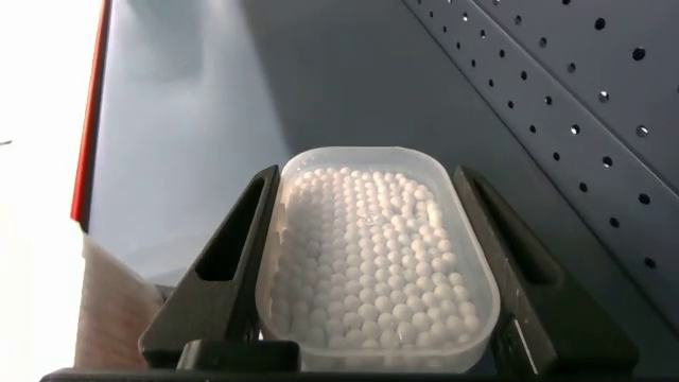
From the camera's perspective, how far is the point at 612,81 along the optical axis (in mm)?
170

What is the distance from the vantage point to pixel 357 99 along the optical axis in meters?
0.272

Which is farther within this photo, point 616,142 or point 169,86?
point 169,86

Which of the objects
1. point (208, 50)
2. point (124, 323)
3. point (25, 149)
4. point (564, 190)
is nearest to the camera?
point (124, 323)

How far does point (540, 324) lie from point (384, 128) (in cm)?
19.5

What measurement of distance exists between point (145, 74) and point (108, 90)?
0.032 m

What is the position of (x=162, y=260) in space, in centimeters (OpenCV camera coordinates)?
(-10.2, 4.0, 20.2)

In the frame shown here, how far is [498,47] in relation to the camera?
239 mm

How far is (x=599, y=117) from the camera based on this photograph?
0.593ft

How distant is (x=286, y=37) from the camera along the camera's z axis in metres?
0.324

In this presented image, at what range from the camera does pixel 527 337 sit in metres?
0.075

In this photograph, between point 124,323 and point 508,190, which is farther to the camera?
point 508,190

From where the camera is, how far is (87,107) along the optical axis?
279 mm

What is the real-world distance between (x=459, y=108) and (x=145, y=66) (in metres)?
0.269

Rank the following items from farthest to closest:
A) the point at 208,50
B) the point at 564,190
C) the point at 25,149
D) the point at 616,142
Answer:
the point at 208,50
the point at 25,149
the point at 564,190
the point at 616,142

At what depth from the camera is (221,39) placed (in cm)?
32.5

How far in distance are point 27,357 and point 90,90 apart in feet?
0.860

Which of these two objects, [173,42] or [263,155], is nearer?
[263,155]

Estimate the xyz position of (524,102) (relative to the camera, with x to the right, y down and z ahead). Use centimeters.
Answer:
(12.2, -5.9, 22.8)

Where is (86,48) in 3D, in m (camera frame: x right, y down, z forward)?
(-0.239, -0.136, 0.328)

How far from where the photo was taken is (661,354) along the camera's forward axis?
0.165 meters

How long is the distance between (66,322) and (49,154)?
21.0cm

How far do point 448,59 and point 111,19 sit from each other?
335 millimetres
